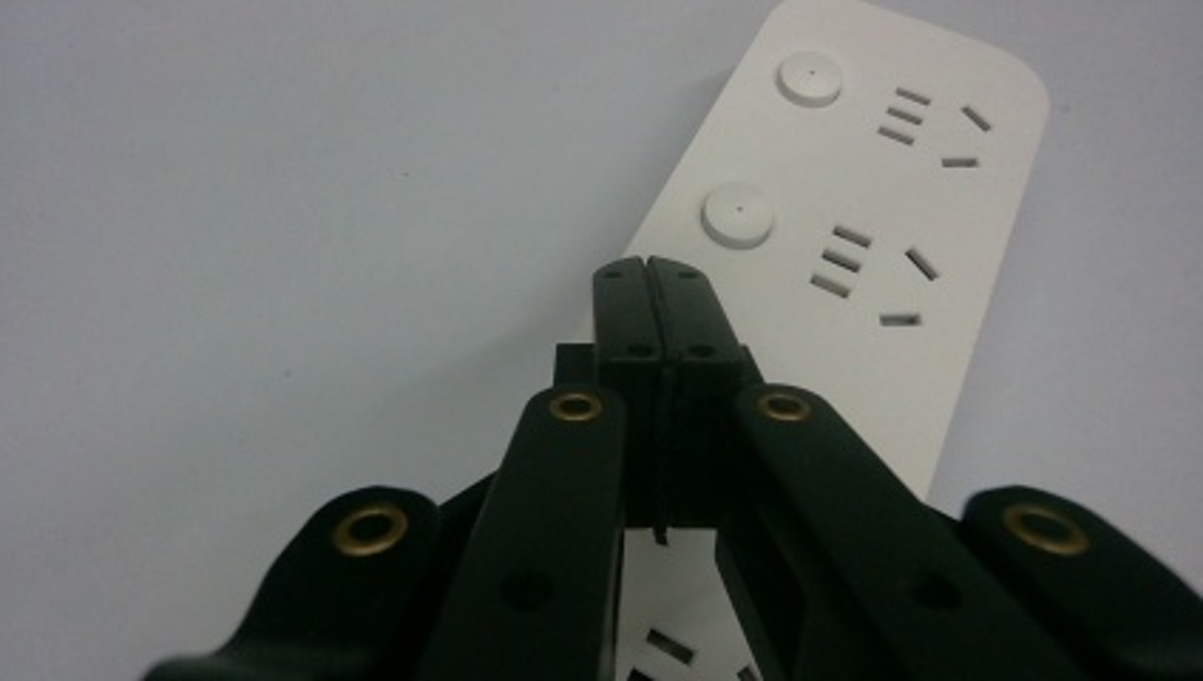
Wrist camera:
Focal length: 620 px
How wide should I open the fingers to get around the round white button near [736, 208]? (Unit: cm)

1.5 centimetres

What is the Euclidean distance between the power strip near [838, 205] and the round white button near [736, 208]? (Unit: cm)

2.2 centimetres

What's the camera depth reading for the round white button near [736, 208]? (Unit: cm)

12.9 centimetres

